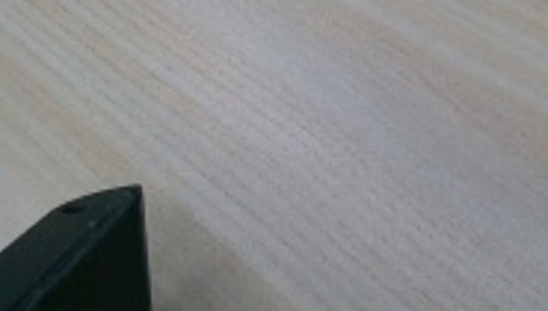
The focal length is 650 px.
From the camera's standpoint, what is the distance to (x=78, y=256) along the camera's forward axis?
0.073 meters

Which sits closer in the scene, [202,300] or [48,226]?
[48,226]

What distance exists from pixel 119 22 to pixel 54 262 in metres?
0.081

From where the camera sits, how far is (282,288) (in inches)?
4.27

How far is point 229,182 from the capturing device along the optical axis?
119mm

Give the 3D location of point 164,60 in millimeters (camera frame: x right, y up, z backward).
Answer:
(-22, 19, -134)

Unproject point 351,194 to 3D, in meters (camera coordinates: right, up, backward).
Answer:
(0.014, -0.007, -0.115)

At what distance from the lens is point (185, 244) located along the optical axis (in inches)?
4.50

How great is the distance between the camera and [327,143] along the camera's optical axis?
121 mm

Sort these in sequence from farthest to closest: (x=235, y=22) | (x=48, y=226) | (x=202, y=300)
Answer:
(x=235, y=22), (x=202, y=300), (x=48, y=226)

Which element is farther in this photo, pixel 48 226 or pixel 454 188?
pixel 454 188

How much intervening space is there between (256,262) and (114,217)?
0.121 ft

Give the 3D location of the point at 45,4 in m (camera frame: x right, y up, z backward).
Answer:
(-0.048, 0.032, -0.145)

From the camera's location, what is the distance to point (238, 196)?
0.385 feet

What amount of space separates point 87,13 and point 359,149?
2.61 inches

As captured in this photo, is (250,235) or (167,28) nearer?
(250,235)

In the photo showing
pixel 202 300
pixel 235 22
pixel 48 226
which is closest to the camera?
pixel 48 226

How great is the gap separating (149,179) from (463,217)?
0.188 feet

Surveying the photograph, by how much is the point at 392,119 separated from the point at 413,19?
25mm

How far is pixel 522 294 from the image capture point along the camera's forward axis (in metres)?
0.103

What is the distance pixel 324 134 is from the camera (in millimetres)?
122

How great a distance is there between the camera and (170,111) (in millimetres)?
128
